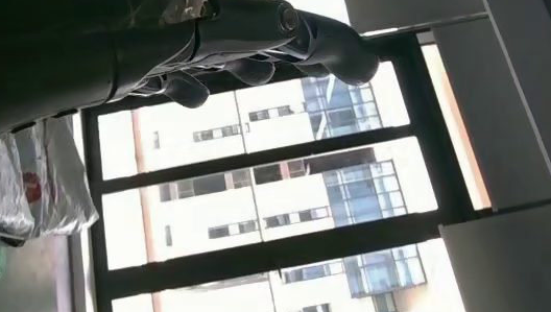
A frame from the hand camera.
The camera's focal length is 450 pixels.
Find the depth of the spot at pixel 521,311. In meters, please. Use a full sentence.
The picture puts the spot at pixel 521,311 at a depth of 1.55 m.
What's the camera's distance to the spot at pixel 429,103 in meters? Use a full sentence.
From the lens, the spot at pixel 429,103 is about 2.00 m away.
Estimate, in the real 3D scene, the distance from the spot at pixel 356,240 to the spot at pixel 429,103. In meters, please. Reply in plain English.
Straight-line distance, the spot at pixel 356,240 to the spot at pixel 429,103: 0.67 m.
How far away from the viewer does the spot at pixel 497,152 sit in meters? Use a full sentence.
The z-distance from the camera to the spot at pixel 497,152 is 1.79 m.
